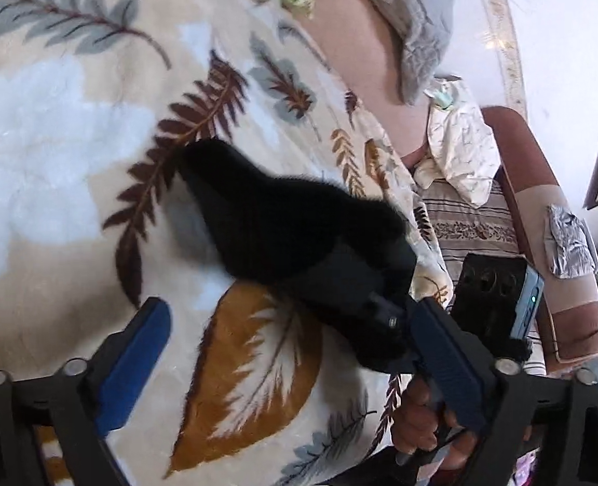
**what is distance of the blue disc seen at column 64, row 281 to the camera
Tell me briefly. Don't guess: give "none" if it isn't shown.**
none

